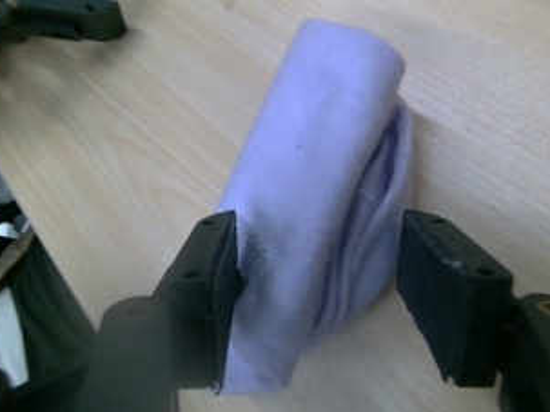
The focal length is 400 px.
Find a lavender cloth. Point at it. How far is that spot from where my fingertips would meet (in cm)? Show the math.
Where the fingertips would meet: at (315, 240), depth ≈ 11.2 cm
Lavender cloth: at (318, 193), depth ≈ 10.0 cm
Ahead = object depth − fingertip depth = 10.0 − 11.2 = -1.2 cm
Right of the fingertips ≈ 0.0 cm
Down from the fingertips ≈ -1.3 cm
Straight-line distance = √(ahead² + right² + down²) = √((-1.2)² + 0.0² + (-1.3)²) = 1.8 cm
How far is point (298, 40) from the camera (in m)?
0.11
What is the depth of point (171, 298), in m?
0.07
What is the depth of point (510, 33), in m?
0.11
